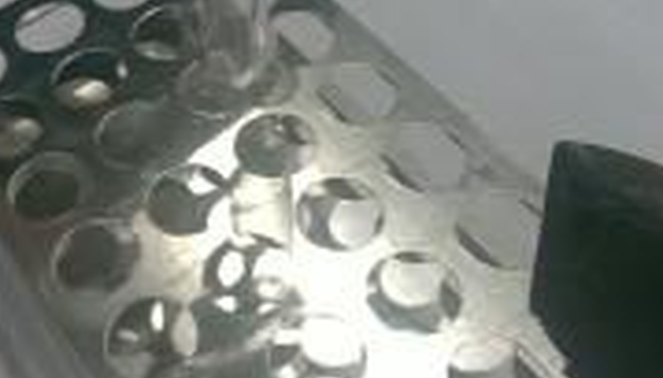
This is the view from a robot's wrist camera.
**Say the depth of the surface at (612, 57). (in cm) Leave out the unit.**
29.4

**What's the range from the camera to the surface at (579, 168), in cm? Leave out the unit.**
9.4

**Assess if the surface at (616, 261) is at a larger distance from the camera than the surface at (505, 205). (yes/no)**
No.

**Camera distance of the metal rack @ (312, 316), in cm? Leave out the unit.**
15.7

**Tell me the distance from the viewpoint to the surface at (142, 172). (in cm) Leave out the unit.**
17.7

